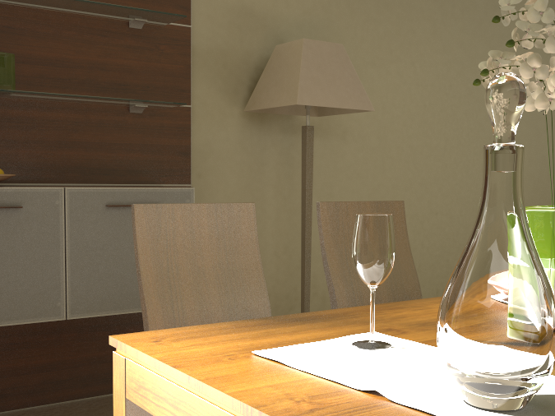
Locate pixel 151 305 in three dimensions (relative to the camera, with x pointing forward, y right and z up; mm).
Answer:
(1773, -306, -238)

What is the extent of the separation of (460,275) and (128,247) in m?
2.52

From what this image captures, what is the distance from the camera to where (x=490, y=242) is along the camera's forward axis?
901mm

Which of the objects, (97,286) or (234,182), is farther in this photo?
(234,182)

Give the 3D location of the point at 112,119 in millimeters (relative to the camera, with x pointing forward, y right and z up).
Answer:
(3565, -799, 426)

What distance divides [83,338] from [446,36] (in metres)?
3.03

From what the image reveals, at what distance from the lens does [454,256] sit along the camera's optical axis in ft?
16.4

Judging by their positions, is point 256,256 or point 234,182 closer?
point 256,256

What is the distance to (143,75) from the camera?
3645 mm

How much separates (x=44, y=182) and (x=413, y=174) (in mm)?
2390

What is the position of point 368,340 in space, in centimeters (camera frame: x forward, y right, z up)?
(130, 16, -24)

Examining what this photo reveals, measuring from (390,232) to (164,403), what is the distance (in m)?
0.47

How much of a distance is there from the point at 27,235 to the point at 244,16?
1736 millimetres

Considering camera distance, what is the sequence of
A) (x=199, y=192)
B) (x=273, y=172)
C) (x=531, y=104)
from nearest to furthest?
(x=531, y=104)
(x=199, y=192)
(x=273, y=172)

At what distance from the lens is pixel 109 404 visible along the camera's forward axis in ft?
11.3

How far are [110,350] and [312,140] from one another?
149 centimetres

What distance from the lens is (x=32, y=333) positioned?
133 inches

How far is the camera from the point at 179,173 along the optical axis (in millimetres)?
3774

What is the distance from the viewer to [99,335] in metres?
3.57

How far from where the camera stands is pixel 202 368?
1.12m

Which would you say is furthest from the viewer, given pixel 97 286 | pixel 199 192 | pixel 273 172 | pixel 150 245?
pixel 273 172

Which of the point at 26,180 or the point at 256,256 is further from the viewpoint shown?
the point at 26,180

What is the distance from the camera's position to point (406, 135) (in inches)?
185
